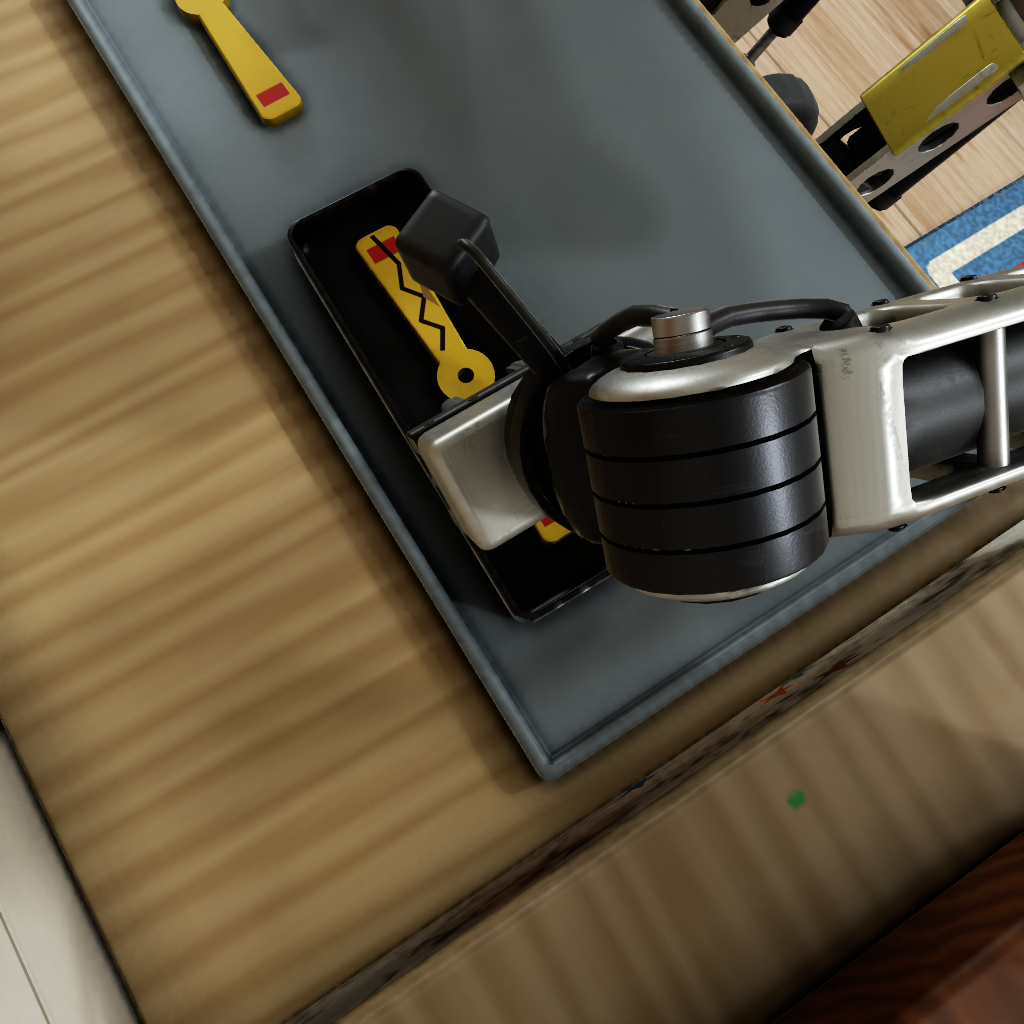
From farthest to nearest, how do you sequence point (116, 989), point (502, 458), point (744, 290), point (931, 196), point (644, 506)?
point (931, 196)
point (744, 290)
point (116, 989)
point (502, 458)
point (644, 506)

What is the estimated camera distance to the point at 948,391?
232 mm

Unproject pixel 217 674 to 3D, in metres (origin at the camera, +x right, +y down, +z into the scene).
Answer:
(-0.154, 0.085, 0.433)

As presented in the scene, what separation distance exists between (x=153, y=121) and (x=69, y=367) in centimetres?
15.8

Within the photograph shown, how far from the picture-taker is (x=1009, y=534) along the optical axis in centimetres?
56.8

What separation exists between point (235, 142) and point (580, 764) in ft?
1.370

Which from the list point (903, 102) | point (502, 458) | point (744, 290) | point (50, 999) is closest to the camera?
point (502, 458)

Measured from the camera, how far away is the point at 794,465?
0.667ft

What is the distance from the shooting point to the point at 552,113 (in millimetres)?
515

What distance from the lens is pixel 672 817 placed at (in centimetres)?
36.3

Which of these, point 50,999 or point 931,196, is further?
point 931,196

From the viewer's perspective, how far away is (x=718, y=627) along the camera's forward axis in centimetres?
43.7

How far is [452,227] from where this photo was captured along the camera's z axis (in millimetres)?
259

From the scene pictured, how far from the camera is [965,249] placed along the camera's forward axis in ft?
4.346

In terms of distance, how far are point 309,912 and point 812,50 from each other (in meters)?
1.545

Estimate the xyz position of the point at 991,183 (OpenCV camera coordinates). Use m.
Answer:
(0.790, -0.541, 1.361)

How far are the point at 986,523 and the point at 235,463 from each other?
0.422m

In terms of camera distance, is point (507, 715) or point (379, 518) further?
point (379, 518)

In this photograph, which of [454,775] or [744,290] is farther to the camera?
[744,290]

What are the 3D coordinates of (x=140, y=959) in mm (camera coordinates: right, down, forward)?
(-179, 216, 398)

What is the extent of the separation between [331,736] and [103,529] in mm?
169

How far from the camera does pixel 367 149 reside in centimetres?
50.6

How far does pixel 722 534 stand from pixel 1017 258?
1.413 meters
